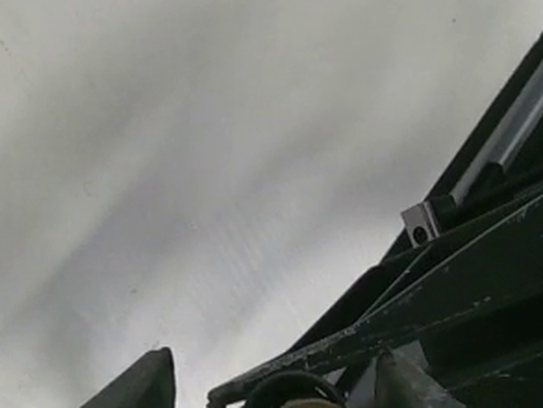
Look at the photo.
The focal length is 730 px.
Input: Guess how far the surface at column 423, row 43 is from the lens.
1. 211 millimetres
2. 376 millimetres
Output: 2. 376 millimetres
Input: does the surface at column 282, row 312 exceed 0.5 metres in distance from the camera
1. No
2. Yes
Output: 1. No
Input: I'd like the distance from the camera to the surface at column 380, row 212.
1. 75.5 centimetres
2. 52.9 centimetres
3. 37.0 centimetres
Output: 3. 37.0 centimetres
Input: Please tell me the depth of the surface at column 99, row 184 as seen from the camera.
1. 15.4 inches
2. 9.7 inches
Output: 2. 9.7 inches
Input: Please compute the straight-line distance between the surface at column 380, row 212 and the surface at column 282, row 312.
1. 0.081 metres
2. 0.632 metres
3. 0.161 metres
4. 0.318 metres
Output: 1. 0.081 metres
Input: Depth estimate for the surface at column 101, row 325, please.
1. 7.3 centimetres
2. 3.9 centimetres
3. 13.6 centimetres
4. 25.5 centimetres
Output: 4. 25.5 centimetres
